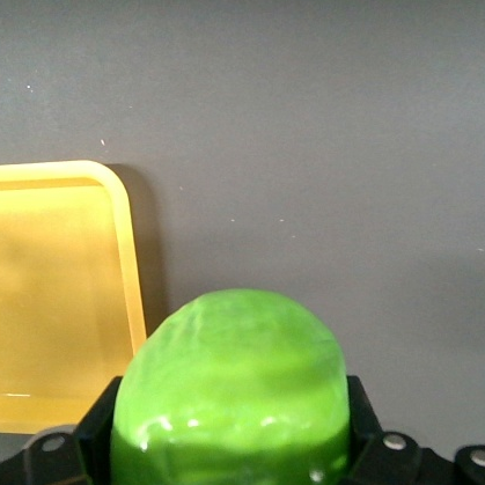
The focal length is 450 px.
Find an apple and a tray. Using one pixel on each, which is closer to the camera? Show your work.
Apple: at (229, 403), depth ≈ 12.5 cm
Tray: at (0, 287), depth ≈ 43.9 cm
Compare the depths: 12.5 < 43.9
Closer to the camera: apple
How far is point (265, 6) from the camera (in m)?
0.347
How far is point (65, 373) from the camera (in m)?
0.452
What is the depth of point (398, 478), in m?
0.096
